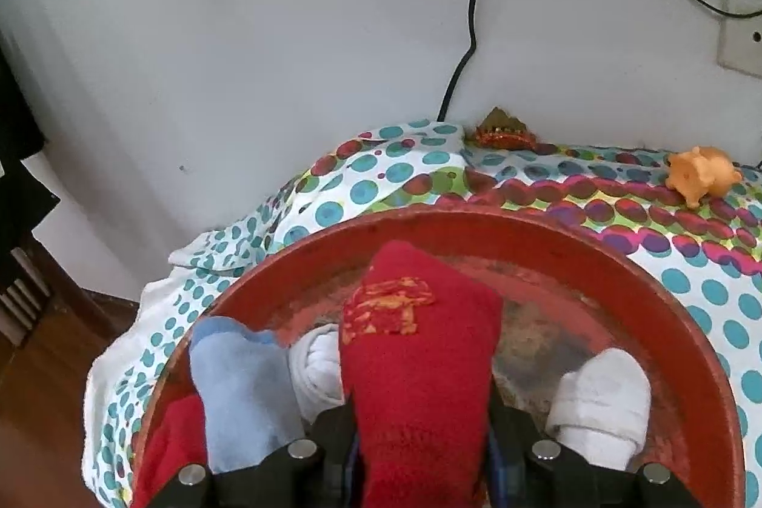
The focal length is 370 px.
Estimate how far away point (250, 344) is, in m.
0.165
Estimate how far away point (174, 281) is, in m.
0.523
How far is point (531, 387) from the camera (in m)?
0.197
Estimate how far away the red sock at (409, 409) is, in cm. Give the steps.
True size ~ 3.3 cm
Edges: (355, 404), (486, 416)
Size in the image = sqrt((486 - 355)**2 + (416 - 404)**2) = 132 px
Distance from the camera = focal length * true size / size in the image = 370 * 3.3 / 132 = 9.2 cm
